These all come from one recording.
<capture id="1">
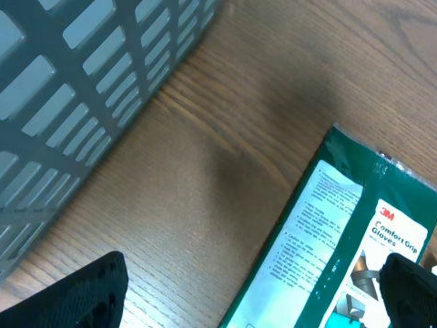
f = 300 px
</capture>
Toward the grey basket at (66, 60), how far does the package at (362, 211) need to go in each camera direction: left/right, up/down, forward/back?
Left 18 cm, up 9 cm and back 16 cm.
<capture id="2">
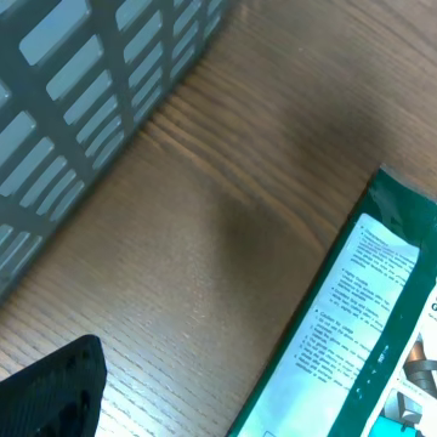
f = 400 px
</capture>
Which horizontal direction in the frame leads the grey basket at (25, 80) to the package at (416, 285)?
Right.
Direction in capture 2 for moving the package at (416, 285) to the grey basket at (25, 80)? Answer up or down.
Up.
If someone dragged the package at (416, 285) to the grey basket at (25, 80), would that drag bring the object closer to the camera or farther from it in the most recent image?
Closer.
